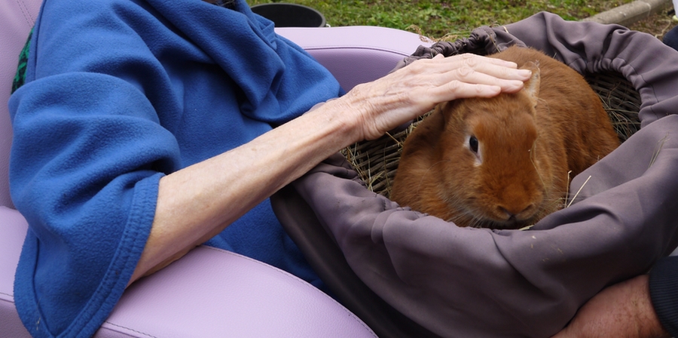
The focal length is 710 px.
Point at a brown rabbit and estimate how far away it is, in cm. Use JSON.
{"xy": [506, 149], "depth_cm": 74.5}
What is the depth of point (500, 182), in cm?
74.0
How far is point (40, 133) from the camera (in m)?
0.646
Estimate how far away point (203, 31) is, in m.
0.831
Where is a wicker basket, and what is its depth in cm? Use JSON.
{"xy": [389, 145], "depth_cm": 96.7}
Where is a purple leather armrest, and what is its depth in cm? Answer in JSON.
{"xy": [355, 50], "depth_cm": 105.5}
